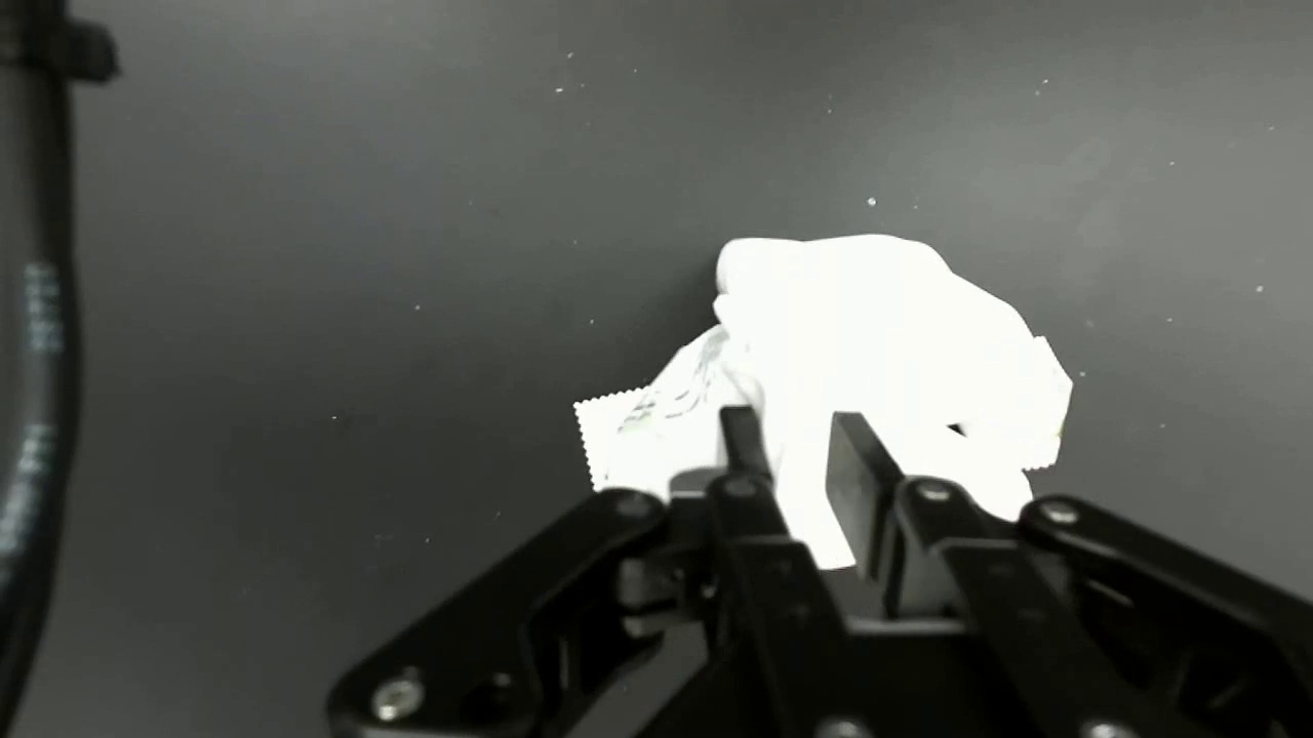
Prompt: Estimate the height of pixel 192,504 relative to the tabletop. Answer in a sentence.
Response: It's 0.0 centimeters up.

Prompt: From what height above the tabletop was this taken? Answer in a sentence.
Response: It's 27.8 centimeters up.

